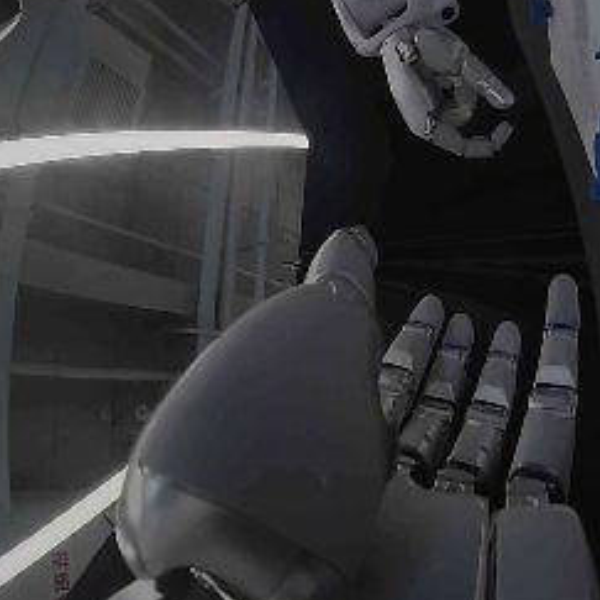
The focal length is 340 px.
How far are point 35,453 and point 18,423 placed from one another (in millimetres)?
219

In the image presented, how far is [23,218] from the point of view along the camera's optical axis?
4.918 feet

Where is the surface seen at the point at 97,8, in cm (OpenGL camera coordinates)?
(-160.6, 177.1, -194.7)

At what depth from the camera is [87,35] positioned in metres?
1.883

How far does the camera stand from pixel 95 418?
2.322m

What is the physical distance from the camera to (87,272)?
1.762 meters

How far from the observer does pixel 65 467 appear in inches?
84.27

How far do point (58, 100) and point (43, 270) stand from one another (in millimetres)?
994

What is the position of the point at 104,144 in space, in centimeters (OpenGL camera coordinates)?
(-90.3, 55.5, -133.2)

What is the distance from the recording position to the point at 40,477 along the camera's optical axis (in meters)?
2.002

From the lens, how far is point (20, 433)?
1931 millimetres

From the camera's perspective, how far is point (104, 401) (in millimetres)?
2375

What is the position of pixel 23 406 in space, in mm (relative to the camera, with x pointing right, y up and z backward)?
(-2016, -661, -1958)

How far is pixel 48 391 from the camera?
209.4 centimetres
